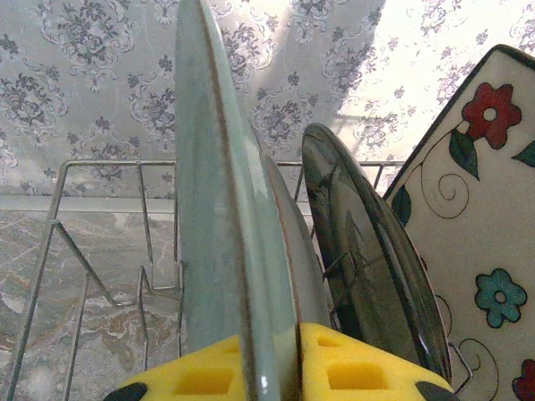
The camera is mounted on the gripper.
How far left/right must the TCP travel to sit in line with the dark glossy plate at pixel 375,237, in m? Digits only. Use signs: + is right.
0.035

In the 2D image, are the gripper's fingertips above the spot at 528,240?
no

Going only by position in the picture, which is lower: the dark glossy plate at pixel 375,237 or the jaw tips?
the jaw tips

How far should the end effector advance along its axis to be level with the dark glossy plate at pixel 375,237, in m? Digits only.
0.044

